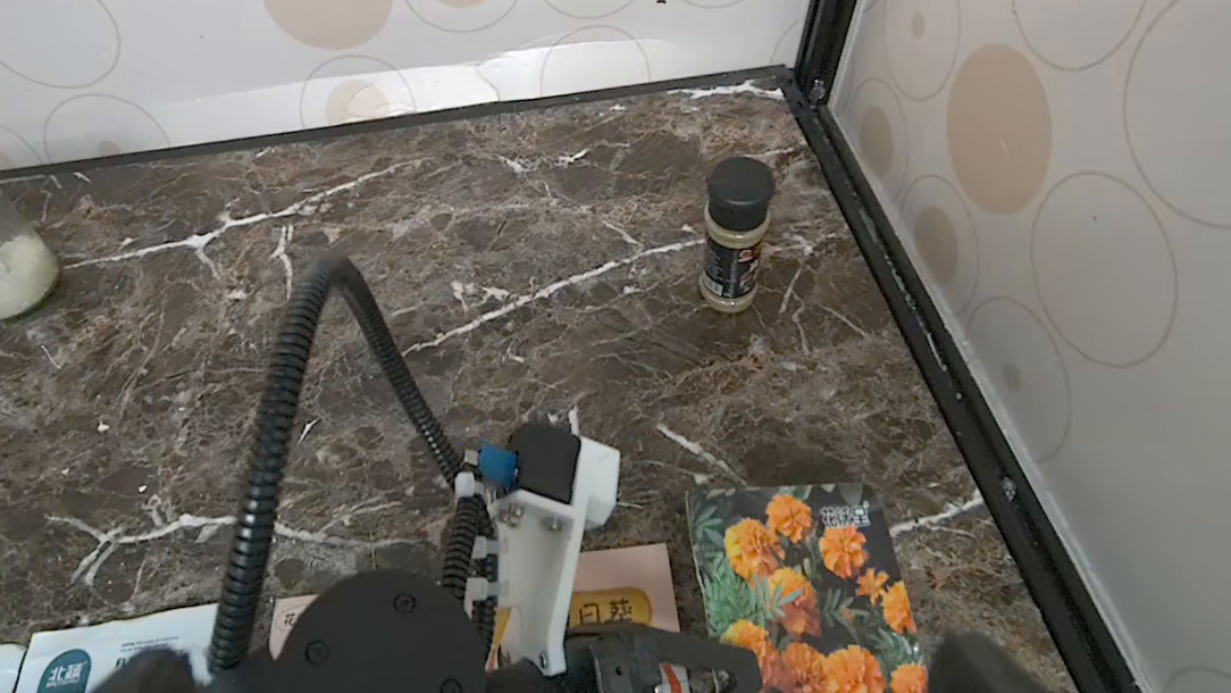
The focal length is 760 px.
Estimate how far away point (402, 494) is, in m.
0.465
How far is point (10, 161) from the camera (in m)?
0.689
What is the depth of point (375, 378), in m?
0.516
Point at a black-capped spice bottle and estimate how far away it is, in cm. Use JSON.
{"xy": [742, 182], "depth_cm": 46.6}
